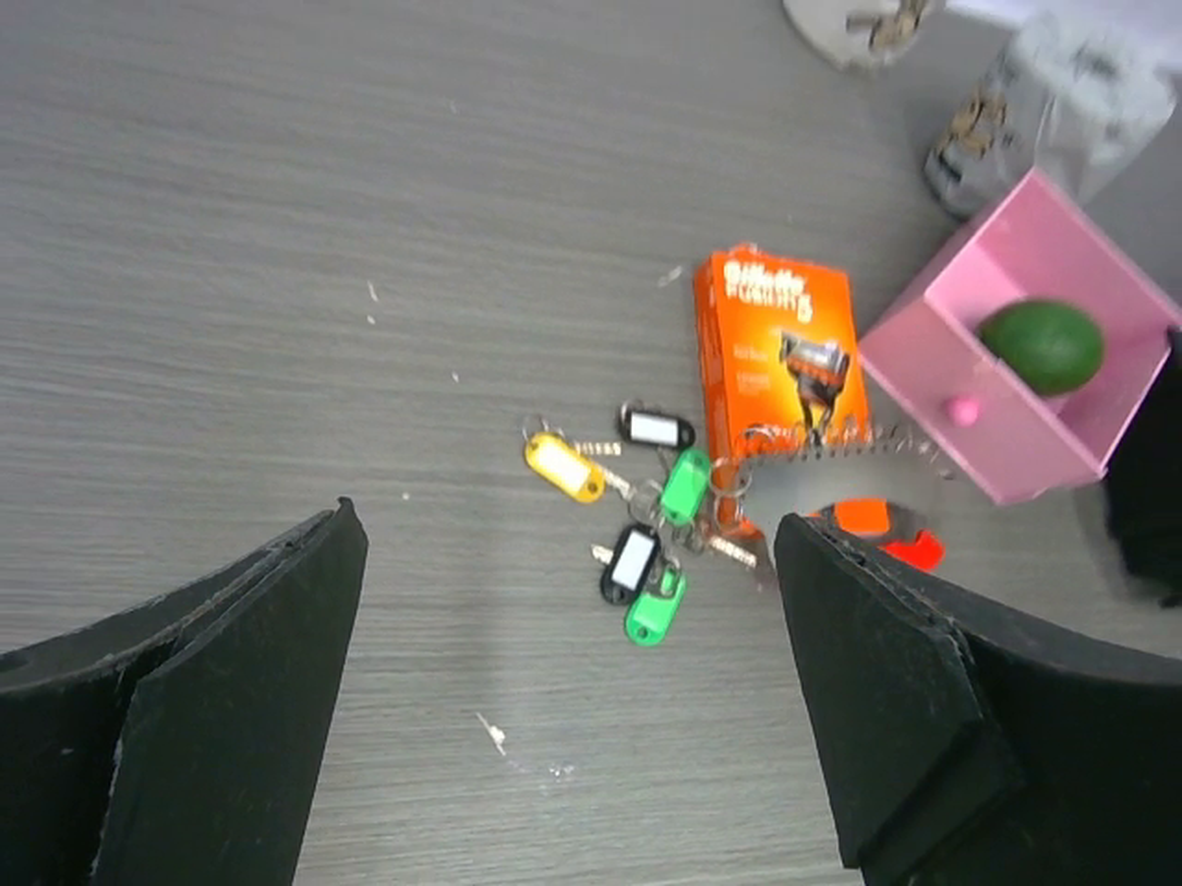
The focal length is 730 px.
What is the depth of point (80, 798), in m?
0.07
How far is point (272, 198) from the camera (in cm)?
39.9
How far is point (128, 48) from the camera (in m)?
0.40
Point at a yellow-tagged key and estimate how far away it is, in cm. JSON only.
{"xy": [577, 475], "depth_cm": 39.4}
